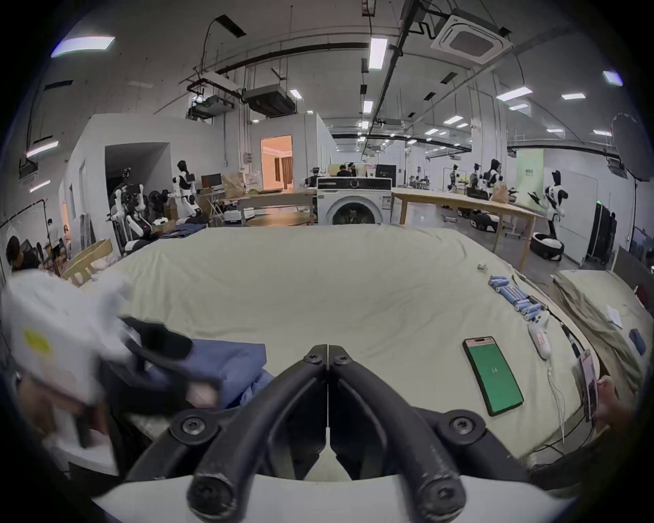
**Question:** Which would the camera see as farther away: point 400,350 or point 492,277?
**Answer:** point 492,277

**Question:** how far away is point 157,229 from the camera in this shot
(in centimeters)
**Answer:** 229

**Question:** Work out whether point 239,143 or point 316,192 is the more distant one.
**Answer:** point 239,143

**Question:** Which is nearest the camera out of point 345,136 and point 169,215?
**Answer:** point 169,215

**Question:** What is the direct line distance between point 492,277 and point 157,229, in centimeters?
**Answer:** 377

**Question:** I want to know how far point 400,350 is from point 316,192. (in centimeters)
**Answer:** 141

